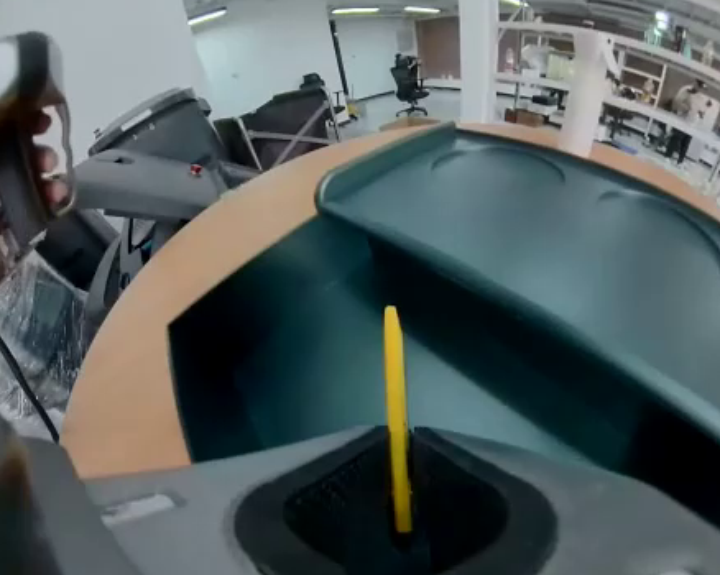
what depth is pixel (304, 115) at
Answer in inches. Looks like 44.5in.
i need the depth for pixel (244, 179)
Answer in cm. I'd say 56.6cm.
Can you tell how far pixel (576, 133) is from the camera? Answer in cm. I'd estimate 25.1cm.
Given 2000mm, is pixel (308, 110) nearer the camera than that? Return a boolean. True
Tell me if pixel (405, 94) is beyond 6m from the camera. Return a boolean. False
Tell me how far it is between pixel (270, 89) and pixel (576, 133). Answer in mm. Roughly 4782mm.
